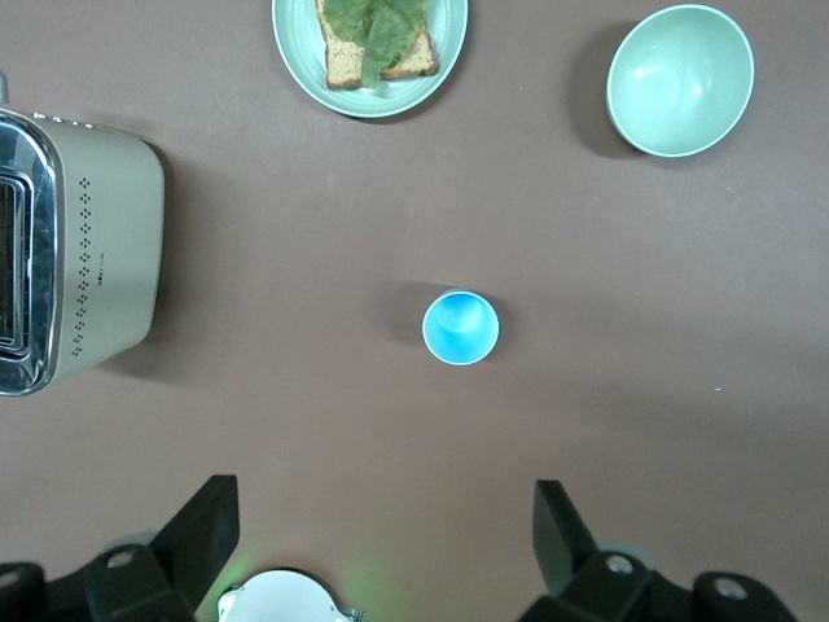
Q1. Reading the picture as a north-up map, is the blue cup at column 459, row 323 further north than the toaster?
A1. No

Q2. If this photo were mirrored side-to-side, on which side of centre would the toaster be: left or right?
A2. Right

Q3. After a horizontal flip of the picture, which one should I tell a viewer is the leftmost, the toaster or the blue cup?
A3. The blue cup

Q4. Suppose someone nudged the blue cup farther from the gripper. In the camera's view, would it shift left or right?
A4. Right

